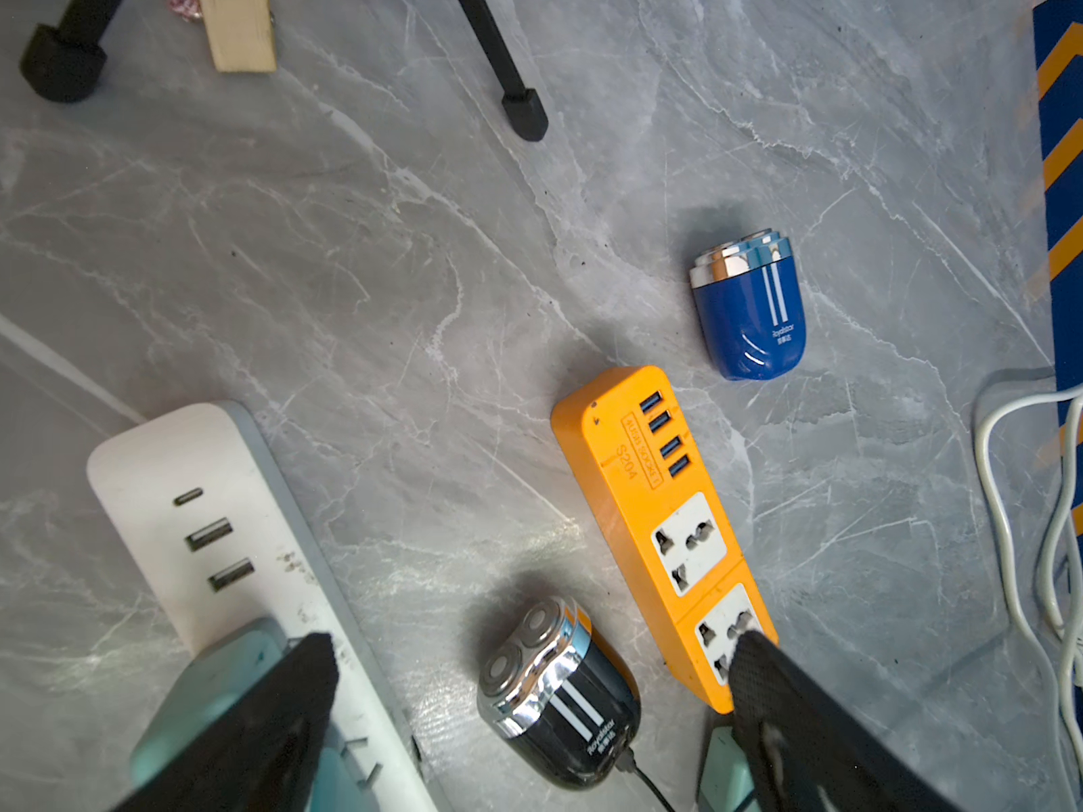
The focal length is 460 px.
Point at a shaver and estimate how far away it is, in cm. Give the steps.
Position in the image: (558, 700)
Edges: (507, 639), (623, 750)
Size in the image = √((623 − 507)² + (750 − 639)²) = 161 px
True size ≈ 6.8 cm
Distance from the camera = focal length × true size ÷ size in the image = 460 × 6.8 ÷ 161 = 19.4 cm
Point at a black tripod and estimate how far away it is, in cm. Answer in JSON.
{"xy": [61, 60], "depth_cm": 13.7}
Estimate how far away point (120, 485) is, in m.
0.14
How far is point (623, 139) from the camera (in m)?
0.23
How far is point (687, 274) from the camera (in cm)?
24.9
